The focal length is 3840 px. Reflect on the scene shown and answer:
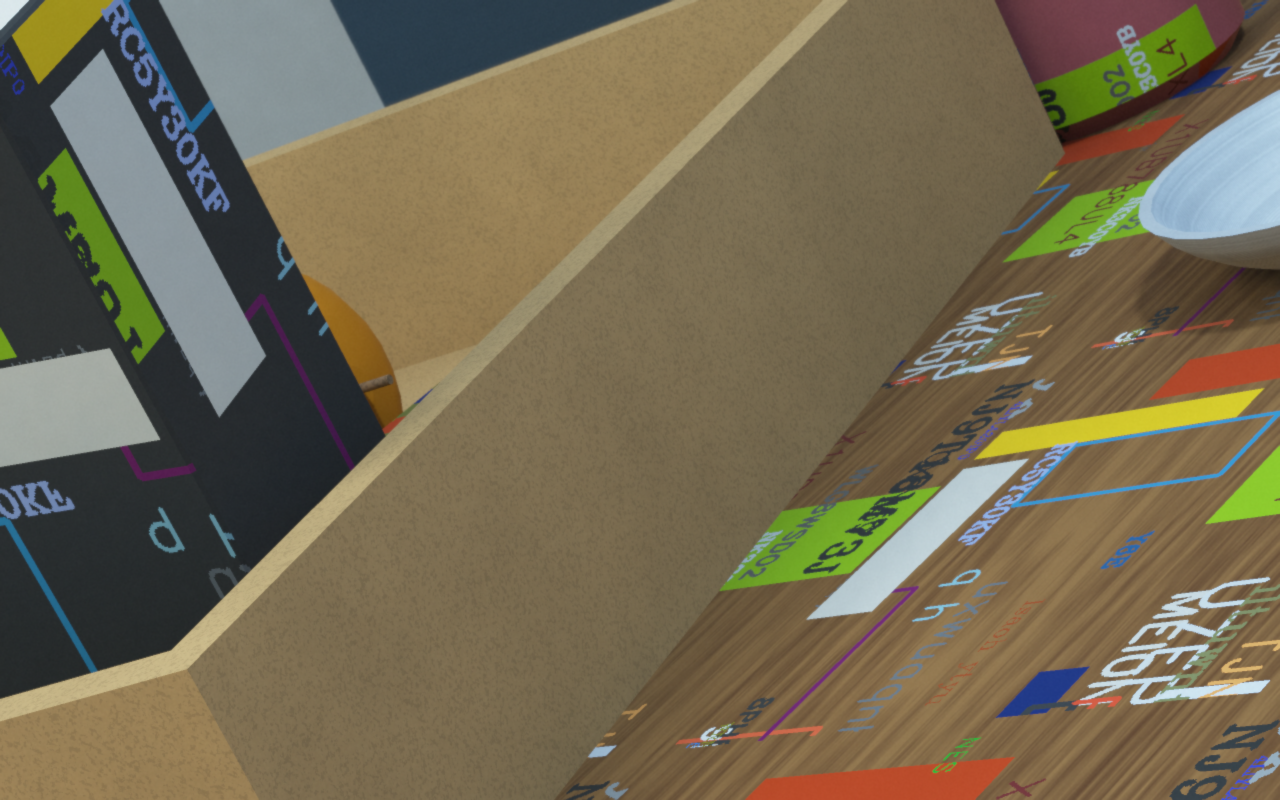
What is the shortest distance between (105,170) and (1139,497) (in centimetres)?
21.2

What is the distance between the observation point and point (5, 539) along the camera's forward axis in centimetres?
76.3

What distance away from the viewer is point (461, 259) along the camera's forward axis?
3.594ft

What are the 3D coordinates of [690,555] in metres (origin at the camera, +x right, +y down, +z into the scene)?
(0.011, 0.033, 0.817)

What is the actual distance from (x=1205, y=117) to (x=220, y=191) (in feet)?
1.070

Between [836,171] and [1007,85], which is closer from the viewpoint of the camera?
[836,171]

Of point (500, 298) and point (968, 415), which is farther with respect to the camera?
point (500, 298)

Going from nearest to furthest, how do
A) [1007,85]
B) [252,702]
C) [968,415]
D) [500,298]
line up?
[252,702]
[968,415]
[1007,85]
[500,298]

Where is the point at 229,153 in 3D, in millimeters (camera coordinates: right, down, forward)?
(-81, -49, 757)

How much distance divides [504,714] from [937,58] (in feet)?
0.931

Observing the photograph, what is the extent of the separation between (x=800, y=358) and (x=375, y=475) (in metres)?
0.167

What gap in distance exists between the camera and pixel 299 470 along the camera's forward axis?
0.762 m

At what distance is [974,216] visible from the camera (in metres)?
0.963

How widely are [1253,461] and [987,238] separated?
22.7 cm

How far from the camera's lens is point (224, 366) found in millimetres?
746

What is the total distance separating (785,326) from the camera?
87.3 centimetres

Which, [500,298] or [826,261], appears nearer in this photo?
[826,261]

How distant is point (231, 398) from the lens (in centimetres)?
74.6

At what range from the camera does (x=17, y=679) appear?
78.6 cm

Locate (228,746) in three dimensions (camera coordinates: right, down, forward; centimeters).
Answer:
(-7.3, 6.1, 67.9)

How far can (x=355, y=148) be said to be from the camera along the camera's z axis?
1.093 meters

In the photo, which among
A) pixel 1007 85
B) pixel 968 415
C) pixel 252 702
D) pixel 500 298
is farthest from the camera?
pixel 500 298

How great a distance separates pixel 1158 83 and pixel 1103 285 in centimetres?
13.1
